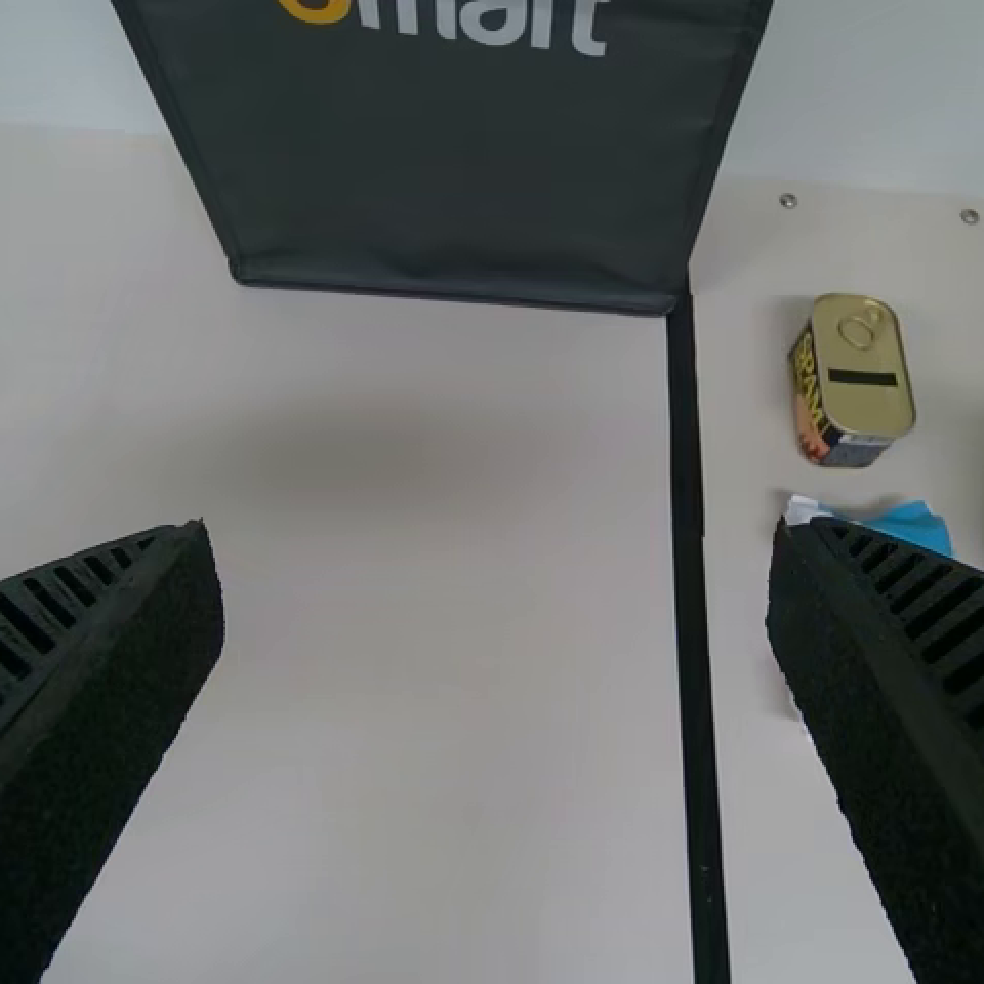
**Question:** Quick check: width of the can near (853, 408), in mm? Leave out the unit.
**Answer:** 64

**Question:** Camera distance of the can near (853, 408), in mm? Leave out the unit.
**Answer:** 463

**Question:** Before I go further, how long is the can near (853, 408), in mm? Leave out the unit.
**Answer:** 106

